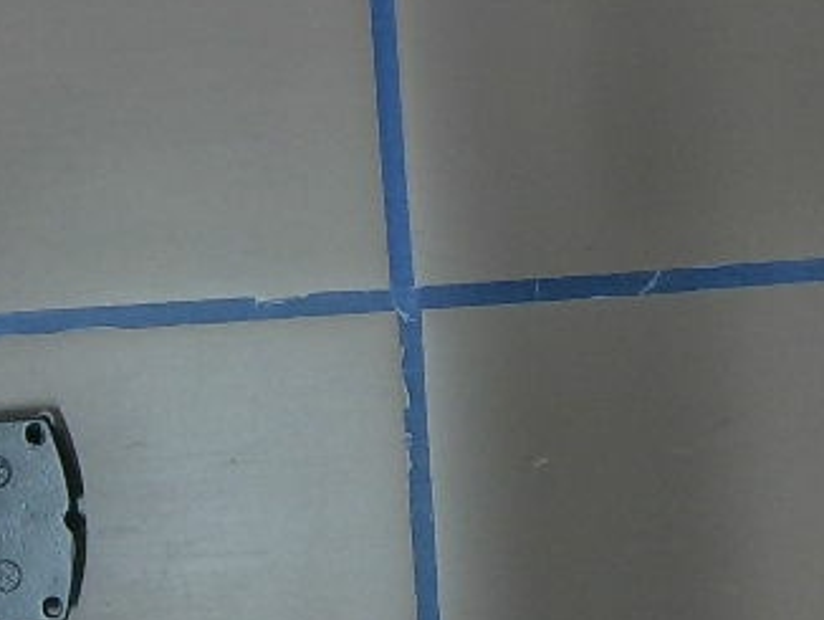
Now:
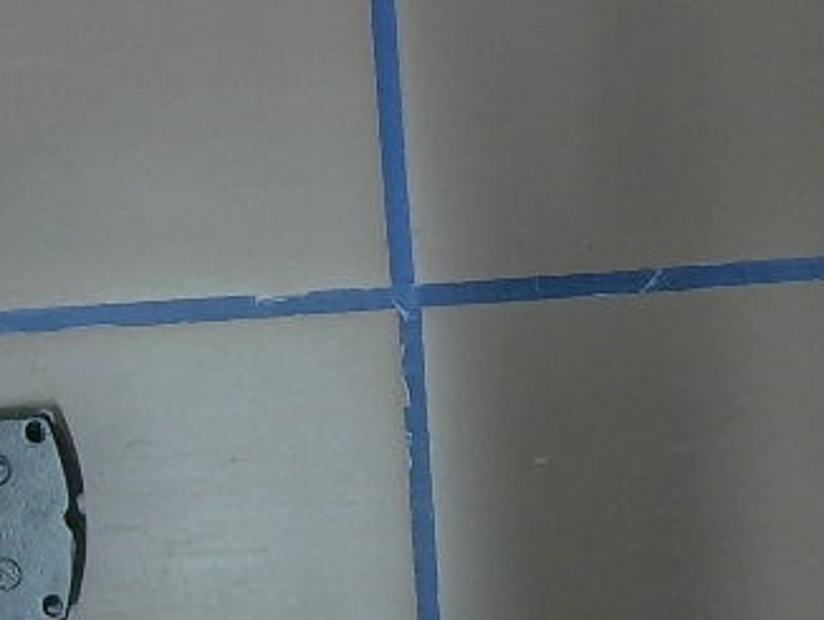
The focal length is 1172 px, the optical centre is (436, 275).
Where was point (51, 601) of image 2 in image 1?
[51, 602]
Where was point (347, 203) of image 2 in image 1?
[346, 205]
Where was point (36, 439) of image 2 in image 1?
[36, 441]
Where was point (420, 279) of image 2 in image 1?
[420, 282]
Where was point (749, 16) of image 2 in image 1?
[748, 18]
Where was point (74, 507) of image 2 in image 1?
[74, 509]
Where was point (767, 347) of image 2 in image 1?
[766, 349]
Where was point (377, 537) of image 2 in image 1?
[377, 539]
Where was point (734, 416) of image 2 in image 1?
[733, 418]
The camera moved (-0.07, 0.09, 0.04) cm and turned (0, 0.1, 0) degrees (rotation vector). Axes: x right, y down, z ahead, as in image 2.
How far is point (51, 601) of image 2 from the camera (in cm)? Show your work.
In image 1: (51, 602)
Lens distortion: small
Without the rotation = (51, 602) rotated by (0, -0.1, 0) degrees = (49, 602)
Shift in x = 49 - 51 = -2 px, too small to triangulate
Depth ~ 49.7 cm
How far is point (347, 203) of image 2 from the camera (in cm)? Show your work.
In image 1: (346, 205)
Lens distortion: small
Without the rotation = (346, 205) rotated by (0, -0.1, 0) degrees = (344, 205)
Shift in x = 344 - 347 = -3 px, too small to triangulate
Depth ~ 49.1 cm
